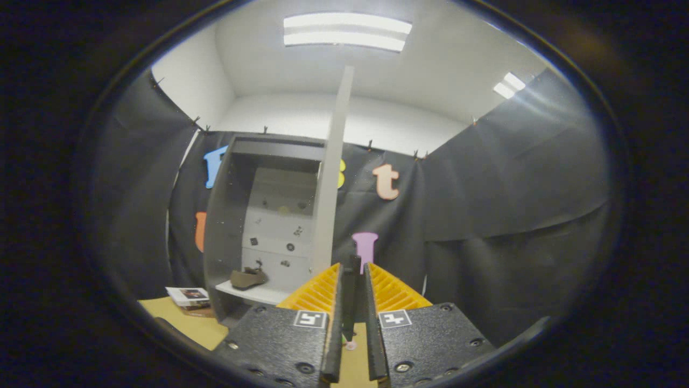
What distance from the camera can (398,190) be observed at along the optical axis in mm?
1127

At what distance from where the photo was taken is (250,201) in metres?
0.749

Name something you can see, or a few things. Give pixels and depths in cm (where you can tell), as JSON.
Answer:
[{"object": "thin dark upright strip", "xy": [350, 302]}, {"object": "tan floor", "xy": [193, 323]}, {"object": "dark shoe cabinet", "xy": [226, 227], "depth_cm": 54.3}, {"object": "brown shoe", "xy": [247, 278], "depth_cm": 50.6}]

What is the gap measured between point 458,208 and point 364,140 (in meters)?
0.875

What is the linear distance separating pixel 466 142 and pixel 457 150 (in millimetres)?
87

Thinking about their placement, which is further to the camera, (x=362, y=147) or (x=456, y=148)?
(x=362, y=147)

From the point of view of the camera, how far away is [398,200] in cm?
110.3

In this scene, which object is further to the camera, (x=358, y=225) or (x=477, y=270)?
(x=358, y=225)

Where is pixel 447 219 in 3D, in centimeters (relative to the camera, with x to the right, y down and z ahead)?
(56.1, 12.3, 90.3)

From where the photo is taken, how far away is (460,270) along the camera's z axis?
0.733m

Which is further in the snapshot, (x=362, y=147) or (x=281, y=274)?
(x=362, y=147)

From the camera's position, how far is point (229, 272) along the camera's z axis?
53.2 cm

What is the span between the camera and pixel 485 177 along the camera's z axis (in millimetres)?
673

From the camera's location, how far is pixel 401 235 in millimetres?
1035

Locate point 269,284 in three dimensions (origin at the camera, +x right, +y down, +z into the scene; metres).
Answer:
(-0.361, 0.432, 0.651)

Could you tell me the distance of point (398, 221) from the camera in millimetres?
1066

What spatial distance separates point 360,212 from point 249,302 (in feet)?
2.729

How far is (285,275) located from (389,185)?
2.827 ft
